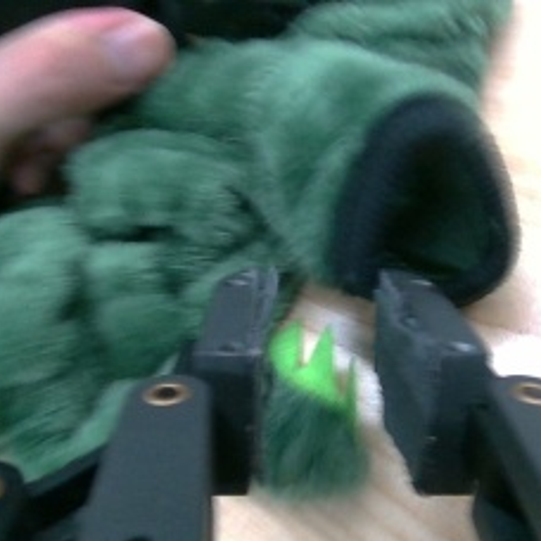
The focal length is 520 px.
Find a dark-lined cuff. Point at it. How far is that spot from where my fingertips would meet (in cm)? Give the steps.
Where the fingertips would meet: pixel (319, 314), depth: about 11.2 cm
Dark-lined cuff: pixel (423, 207), depth: about 10.2 cm
Forward = object depth - fingertip depth = 10.2 - 11.2 = -1.0 cm
Right of the fingertips: about 2.0 cm
Down from the fingertips: about -2.2 cm
Distance = sqrt(forward^2 + right^2 + down^2) = sqrt((-1.0)^2 + 2.0^2 + (-2.2)^2) = 3.1 cm
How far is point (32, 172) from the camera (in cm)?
15.0
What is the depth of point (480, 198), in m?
0.094
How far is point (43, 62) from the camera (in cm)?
12.5
